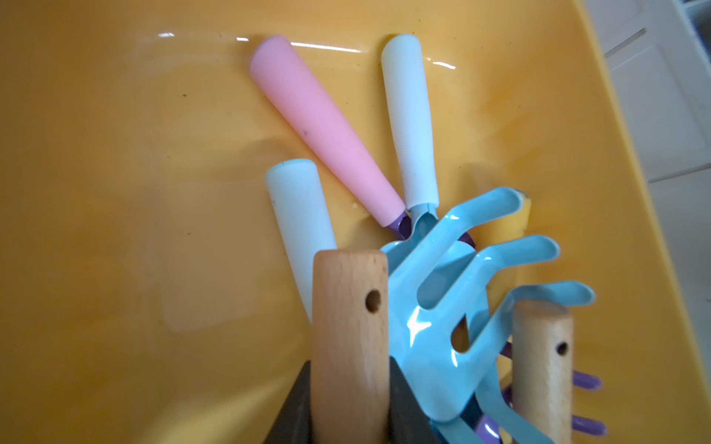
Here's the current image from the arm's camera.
Operator: Looking at this photo, what's the depth of pixel (518,49)? No need to be exact. Don't use digits.
Robot: Fourteen centimetres
Operator: What's the depth to pixel (256,35)? No need to be exact. Don't use digits.
Robot: Twelve centimetres
Operator: Estimate the true distance between pixel (256,35) and pixel (290,259). No need to be exact. Don't use digits.
Robot: Ten centimetres
